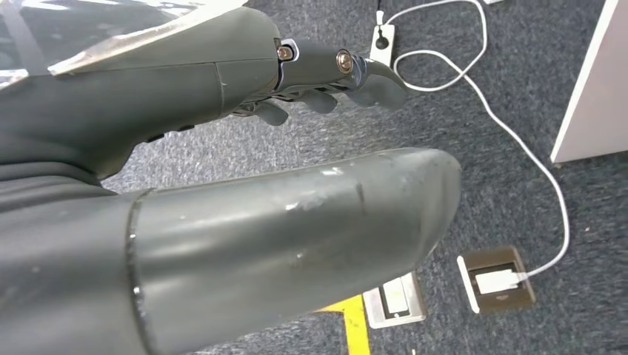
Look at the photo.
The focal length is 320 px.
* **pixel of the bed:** not in frame
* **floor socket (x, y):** (498, 281)
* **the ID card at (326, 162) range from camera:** not found
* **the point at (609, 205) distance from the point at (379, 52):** 59.3 cm
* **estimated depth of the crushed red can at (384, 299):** no crushed red can visible
